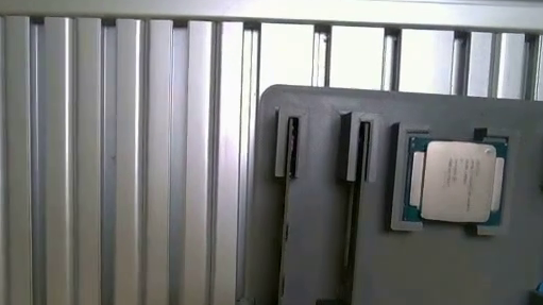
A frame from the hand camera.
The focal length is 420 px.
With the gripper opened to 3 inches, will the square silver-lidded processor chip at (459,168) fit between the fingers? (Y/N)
Y.
